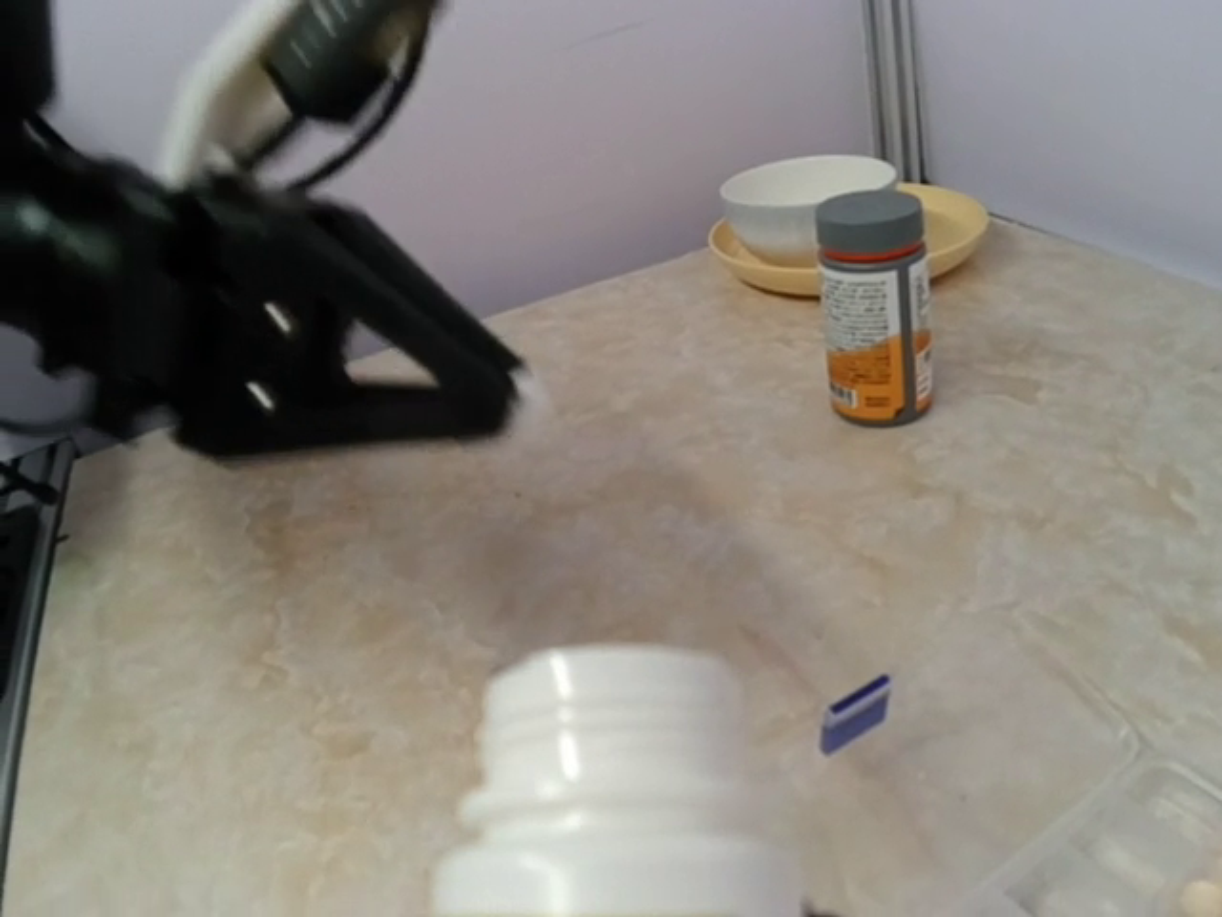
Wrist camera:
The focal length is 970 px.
Query: Measured side to side, is the grey-capped orange-labelled bottle at (871, 230) larger than 0.031 m?
Result: yes
Query: how long the grey-capped orange-labelled bottle at (871, 230) in real life
(Unit: m)
Result: roughly 0.114 m
Query: For this image, determine the depth of the small white bottle at (613, 807). (Unit: m)
Result: roughly 0.074 m
